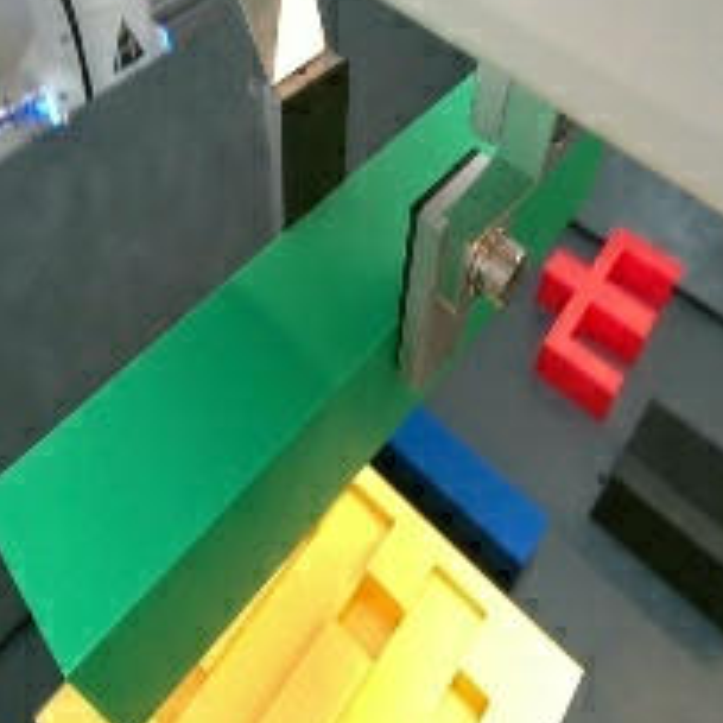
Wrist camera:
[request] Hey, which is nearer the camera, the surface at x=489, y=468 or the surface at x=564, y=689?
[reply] The surface at x=564, y=689
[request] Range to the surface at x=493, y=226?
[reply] 12.0 centimetres
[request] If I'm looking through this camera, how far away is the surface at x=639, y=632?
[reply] 40.3 centimetres
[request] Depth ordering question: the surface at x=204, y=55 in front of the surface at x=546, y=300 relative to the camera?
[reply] Yes
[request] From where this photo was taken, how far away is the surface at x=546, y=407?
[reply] 49.9 centimetres
